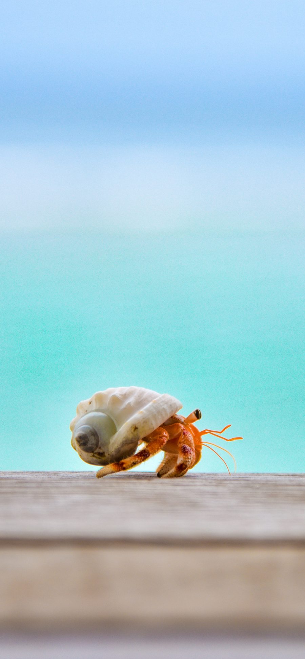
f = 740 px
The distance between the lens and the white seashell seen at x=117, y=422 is 18.7 centimetres.
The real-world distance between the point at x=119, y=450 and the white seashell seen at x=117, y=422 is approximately 0.7 centimetres.
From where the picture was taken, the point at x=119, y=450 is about 18.4 centimetres away.
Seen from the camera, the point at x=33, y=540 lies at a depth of 9.7 centimetres.
